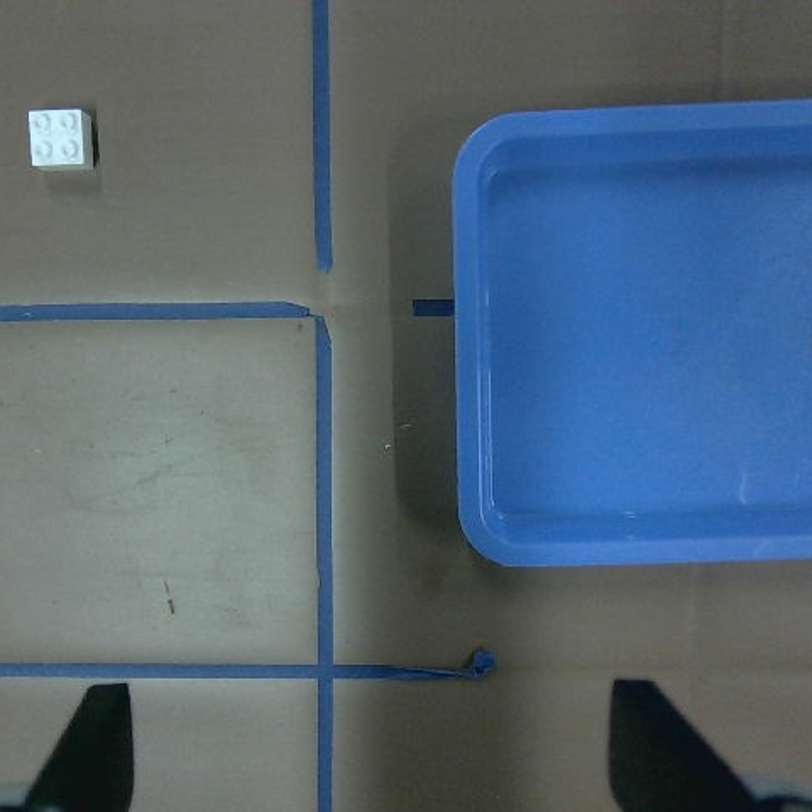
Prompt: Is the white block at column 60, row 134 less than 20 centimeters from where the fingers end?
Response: No.

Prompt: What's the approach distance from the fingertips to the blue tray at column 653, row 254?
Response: Roughly 336 millimeters ahead of the tips.

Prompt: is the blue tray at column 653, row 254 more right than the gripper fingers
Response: Yes.

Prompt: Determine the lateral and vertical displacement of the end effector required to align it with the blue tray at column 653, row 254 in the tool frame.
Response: Move the gripper 193 millimeters to the right and 115 millimeters up.

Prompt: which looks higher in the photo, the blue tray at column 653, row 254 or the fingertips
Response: The blue tray at column 653, row 254 is higher in the photo.

